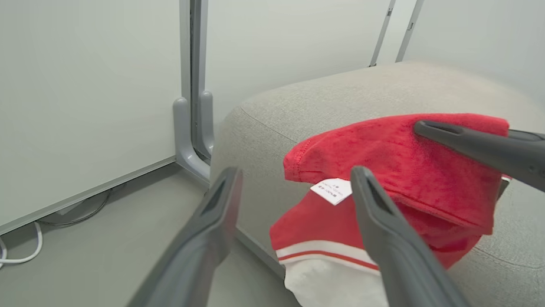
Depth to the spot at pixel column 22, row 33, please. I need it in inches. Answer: 18.0
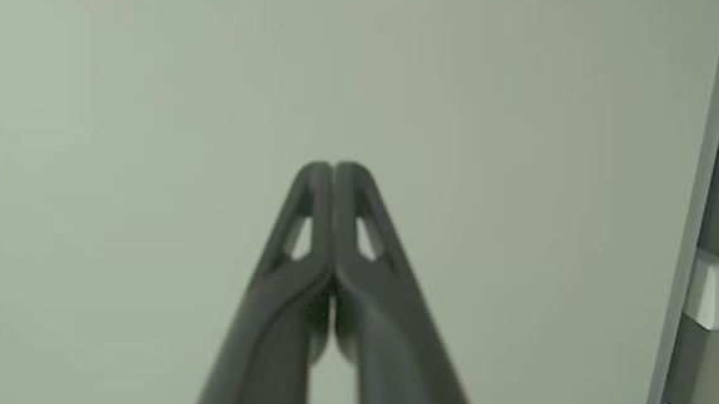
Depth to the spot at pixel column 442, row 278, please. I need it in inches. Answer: 31.5
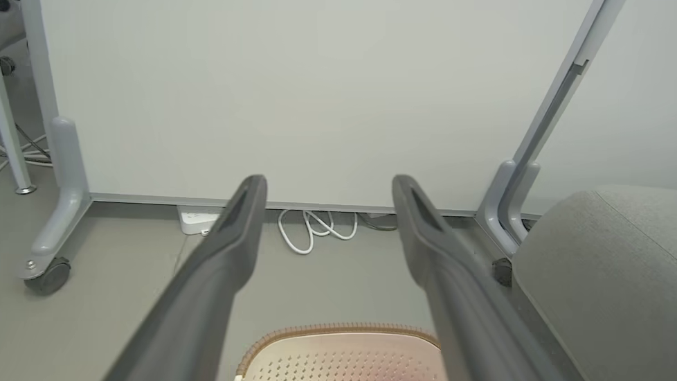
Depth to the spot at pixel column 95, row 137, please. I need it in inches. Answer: 24.1
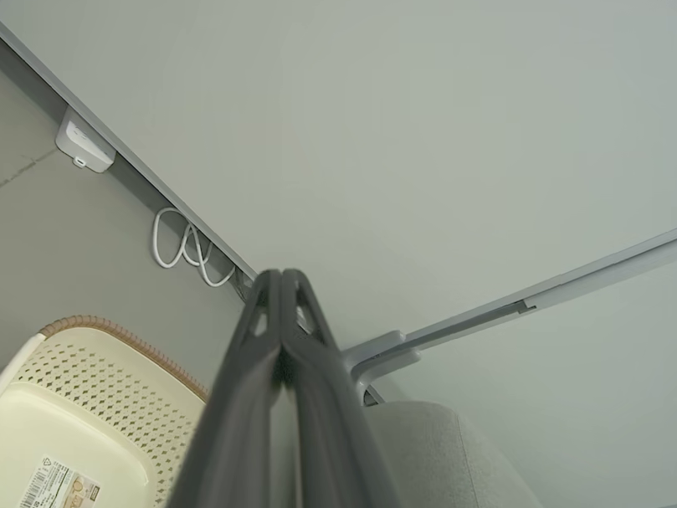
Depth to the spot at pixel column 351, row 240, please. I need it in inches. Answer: 30.5
